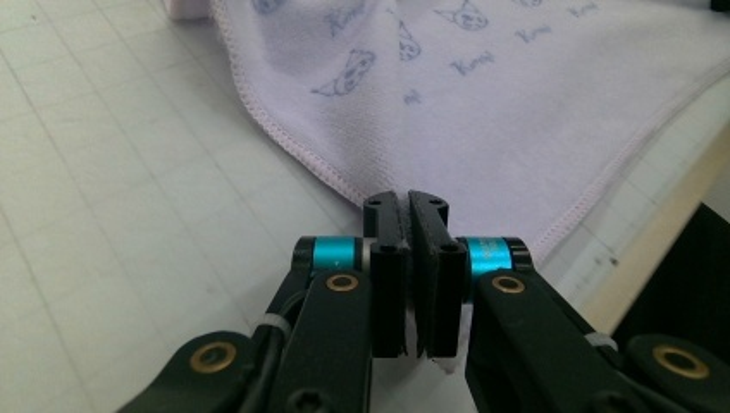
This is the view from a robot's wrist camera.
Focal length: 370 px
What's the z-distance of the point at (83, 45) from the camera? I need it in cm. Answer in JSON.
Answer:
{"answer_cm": 15.0}
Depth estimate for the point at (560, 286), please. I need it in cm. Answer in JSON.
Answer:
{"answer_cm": 13.3}
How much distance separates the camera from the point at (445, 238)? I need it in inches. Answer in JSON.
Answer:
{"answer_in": 3.1}
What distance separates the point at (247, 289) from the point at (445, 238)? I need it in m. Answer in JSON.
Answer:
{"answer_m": 0.065}
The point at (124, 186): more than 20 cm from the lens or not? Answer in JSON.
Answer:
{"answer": false}
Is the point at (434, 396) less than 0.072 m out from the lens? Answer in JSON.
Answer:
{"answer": false}
